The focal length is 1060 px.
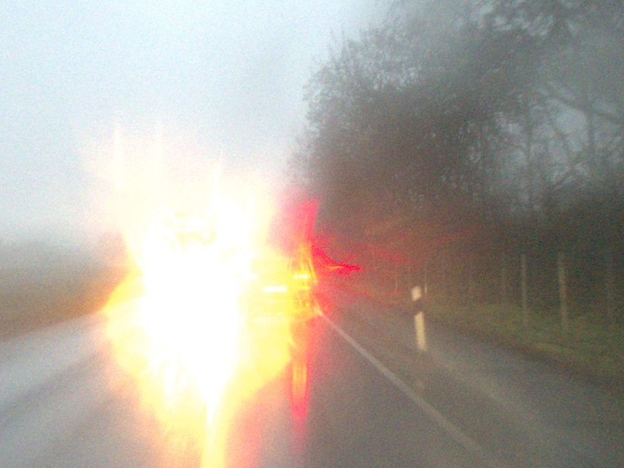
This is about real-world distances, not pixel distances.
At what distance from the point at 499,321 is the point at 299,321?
636cm

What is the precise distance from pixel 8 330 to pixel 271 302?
8.16 m

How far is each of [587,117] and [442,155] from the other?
6900 mm

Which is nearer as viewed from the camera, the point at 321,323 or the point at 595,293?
the point at 321,323

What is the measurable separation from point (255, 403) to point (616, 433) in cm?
1256

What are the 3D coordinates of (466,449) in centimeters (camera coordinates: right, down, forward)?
(132, 174, 904)

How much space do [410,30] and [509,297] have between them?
31.1 feet

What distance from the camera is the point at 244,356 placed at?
74.1 ft

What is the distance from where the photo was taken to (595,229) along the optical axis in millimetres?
23868

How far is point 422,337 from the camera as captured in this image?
1761cm

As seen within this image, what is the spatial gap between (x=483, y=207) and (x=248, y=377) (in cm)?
1573

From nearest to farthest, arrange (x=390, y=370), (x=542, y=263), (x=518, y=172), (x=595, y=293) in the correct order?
(x=390, y=370), (x=595, y=293), (x=542, y=263), (x=518, y=172)

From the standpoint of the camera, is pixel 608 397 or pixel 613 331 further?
pixel 613 331

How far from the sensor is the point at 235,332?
2252 centimetres

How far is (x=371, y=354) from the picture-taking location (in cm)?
1715

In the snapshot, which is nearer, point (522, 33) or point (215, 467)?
point (215, 467)

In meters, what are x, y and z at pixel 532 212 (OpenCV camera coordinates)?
(6.29, -0.58, 30.52)

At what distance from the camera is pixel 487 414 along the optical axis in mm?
10717

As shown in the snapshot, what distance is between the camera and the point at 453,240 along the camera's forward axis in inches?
1605

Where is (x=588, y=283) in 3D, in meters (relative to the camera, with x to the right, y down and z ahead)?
(6.66, 1.12, 25.80)

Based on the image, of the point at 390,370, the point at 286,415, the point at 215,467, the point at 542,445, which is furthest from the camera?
the point at 286,415

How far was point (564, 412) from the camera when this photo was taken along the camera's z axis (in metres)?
12.1

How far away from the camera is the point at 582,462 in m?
8.58
